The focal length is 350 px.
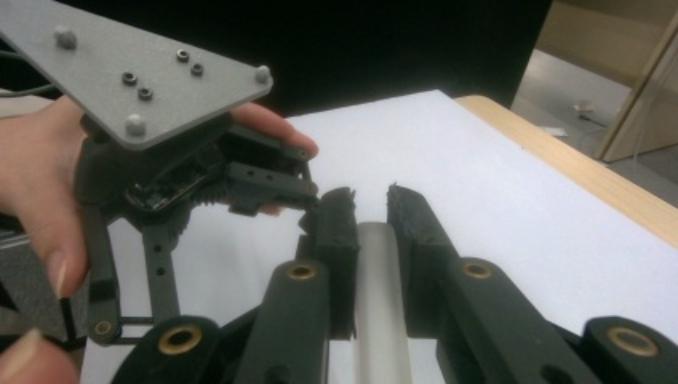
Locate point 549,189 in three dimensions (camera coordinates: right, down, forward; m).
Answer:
(0.238, -0.003, 0.392)

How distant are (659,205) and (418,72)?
3.506ft

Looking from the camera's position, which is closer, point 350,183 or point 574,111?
point 350,183

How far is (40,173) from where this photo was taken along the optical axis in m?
0.147

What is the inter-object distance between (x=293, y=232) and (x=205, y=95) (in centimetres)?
22.1

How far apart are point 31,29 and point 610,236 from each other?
17.32 inches

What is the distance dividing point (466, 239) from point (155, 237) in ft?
0.898

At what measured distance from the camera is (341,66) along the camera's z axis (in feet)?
3.835

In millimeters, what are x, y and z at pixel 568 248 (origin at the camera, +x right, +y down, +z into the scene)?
(216, 53, 325)

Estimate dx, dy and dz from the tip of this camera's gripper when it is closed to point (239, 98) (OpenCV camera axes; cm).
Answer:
(-4.9, -4.4, 2.7)

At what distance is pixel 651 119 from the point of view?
140.8 centimetres

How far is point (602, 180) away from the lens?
43.4 cm

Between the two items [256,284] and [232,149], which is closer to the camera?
[232,149]

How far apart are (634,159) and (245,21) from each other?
5.682 ft

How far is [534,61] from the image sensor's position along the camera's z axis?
247.5cm

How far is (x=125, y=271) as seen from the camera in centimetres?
30.6

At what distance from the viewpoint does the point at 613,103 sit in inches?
77.57

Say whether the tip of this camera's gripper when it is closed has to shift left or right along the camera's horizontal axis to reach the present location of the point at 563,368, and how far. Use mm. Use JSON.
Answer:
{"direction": "right", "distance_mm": 22}

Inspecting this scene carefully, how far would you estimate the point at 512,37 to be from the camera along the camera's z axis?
49.39 inches

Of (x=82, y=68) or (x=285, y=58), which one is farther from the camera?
(x=285, y=58)

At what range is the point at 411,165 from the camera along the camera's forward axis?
0.425 metres

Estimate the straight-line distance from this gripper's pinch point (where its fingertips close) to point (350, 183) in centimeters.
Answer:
28.8

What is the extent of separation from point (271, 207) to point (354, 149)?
0.871 ft

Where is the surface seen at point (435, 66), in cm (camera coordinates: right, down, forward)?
(38.4, -49.9, 137.6)

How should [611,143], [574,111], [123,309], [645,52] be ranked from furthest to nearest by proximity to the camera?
[574,111] → [611,143] → [645,52] → [123,309]

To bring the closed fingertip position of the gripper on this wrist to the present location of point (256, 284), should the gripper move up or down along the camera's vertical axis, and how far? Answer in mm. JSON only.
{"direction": "down", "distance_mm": 72}

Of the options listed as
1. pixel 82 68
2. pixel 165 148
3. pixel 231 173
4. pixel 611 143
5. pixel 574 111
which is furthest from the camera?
pixel 574 111
